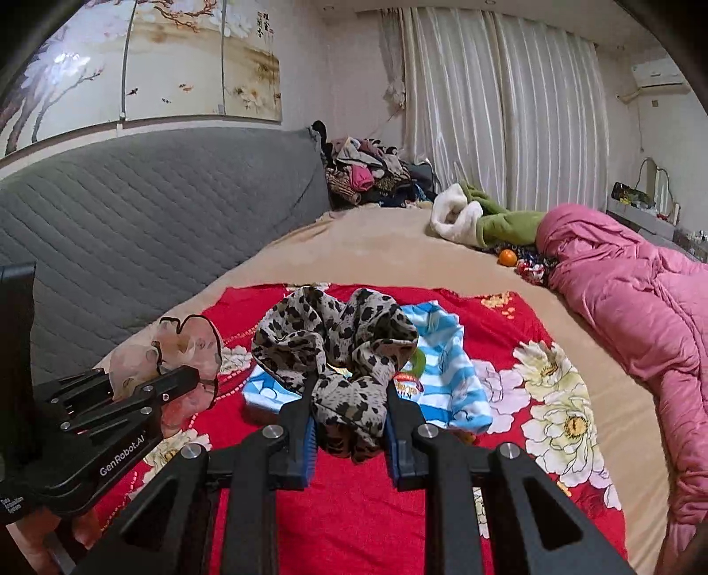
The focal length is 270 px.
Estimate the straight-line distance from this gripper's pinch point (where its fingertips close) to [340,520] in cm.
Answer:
21.2

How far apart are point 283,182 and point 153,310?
93.8cm

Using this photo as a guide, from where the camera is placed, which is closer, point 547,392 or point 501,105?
point 547,392

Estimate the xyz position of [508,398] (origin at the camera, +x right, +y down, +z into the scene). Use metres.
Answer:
(0.239, 0.137, 0.350)

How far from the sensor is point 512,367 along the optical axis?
0.409m

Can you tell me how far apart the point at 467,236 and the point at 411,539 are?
987 millimetres

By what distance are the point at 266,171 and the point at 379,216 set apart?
0.649 metres

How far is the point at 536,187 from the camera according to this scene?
198.4 cm

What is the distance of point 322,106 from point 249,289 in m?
2.203

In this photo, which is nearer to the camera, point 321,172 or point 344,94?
point 321,172

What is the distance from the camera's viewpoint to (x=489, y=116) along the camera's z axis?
5.770 feet

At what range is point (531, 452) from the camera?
256mm

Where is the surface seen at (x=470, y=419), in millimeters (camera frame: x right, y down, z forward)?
(141, 131, 283)

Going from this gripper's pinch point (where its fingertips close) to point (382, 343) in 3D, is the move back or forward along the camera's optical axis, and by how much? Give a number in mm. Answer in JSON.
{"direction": "back", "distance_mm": 26}

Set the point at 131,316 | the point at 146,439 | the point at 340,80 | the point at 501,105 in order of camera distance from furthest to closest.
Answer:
the point at 340,80, the point at 501,105, the point at 131,316, the point at 146,439

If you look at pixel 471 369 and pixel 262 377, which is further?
pixel 262 377

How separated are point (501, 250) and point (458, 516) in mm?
993

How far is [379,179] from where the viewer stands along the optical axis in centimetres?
177.4

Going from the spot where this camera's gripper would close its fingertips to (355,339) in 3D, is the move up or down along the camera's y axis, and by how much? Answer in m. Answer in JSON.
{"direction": "up", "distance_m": 0.024}

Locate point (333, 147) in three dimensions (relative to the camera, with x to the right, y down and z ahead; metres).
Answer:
(-0.145, -1.302, 1.902)

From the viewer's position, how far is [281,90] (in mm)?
1401

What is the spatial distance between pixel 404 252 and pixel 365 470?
770 mm

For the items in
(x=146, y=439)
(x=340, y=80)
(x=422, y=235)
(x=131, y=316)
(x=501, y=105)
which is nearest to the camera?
(x=146, y=439)

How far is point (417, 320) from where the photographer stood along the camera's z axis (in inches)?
19.11

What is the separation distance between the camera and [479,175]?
82.03 inches

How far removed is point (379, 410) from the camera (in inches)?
3.41

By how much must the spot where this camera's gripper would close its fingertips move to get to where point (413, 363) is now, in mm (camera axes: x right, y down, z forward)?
(99, 52, 301)
